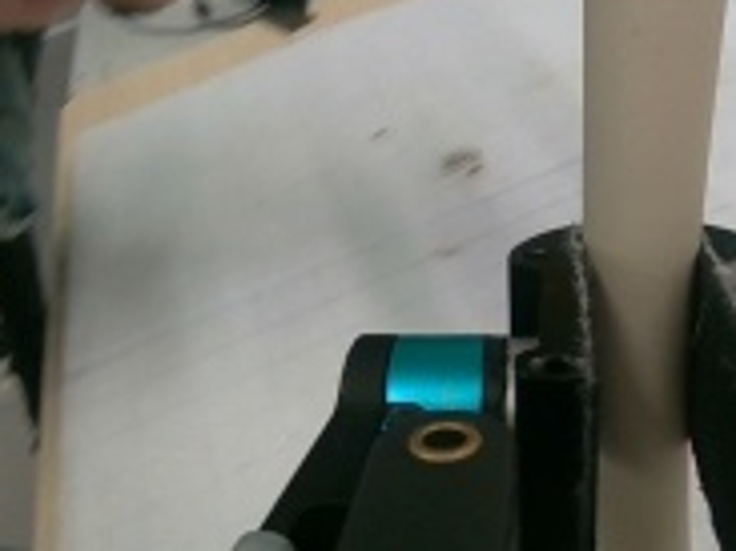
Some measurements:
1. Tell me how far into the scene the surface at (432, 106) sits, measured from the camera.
Roughly 40.8 centimeters.
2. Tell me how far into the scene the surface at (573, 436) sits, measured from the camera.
Roughly 7.2 centimeters.
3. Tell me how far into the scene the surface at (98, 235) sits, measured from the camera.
Roughly 41.9 centimeters.
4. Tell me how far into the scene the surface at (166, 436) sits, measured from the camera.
Roughly 30.6 centimeters.
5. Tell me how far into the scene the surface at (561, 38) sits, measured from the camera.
Roughly 41.6 centimeters.
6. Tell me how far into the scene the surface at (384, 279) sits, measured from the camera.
Roughly 32.6 centimeters.
